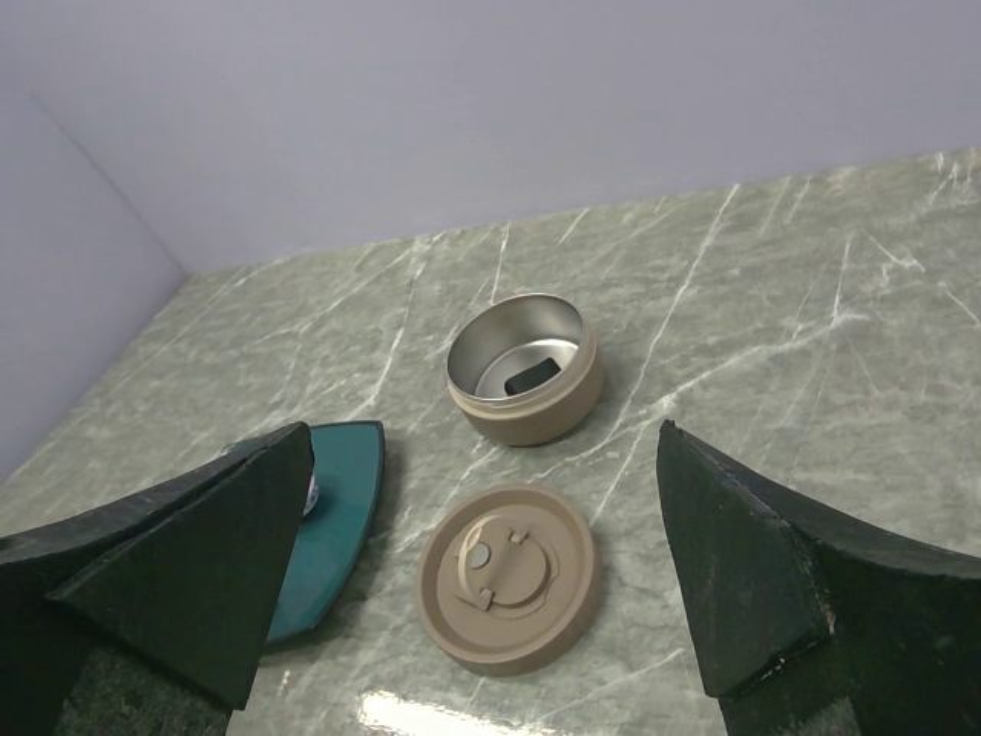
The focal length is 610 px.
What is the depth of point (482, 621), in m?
0.350
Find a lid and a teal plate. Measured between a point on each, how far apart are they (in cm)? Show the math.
Lid: at (509, 574), depth ≈ 35.9 cm
Teal plate: at (348, 448), depth ≈ 48.3 cm
Offset across the image ≈ 14.0 cm
Depth offset = 48.3 − 35.9 = 12.4 cm
Distance = √(offset across the image² + depth offset²) = √(14.0² + 12.4²) = 18.7 cm
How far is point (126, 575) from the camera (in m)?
0.078
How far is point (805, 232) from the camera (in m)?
0.499
